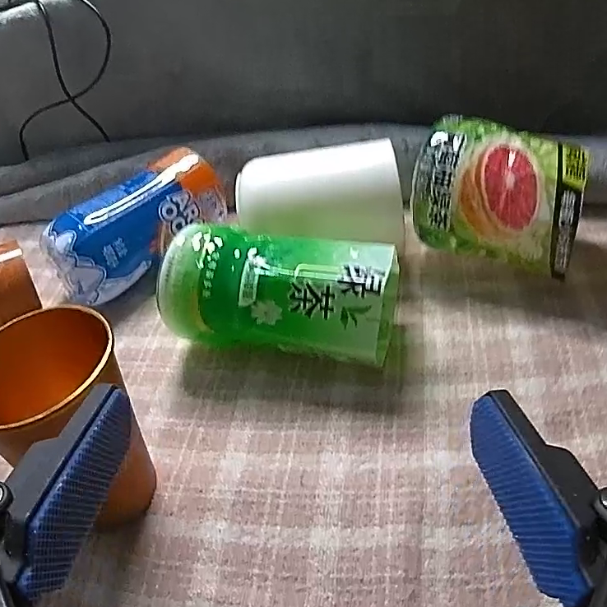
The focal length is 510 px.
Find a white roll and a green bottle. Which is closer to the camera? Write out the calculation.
White roll: at (336, 193), depth ≈ 28.2 cm
Green bottle: at (227, 286), depth ≈ 24.1 cm
Compare the depths: 24.1 < 28.2
Closer to the camera: green bottle
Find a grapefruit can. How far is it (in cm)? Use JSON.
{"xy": [497, 190], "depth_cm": 25.3}
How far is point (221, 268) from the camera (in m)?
0.24
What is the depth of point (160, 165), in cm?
34.1
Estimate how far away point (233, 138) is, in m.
0.38
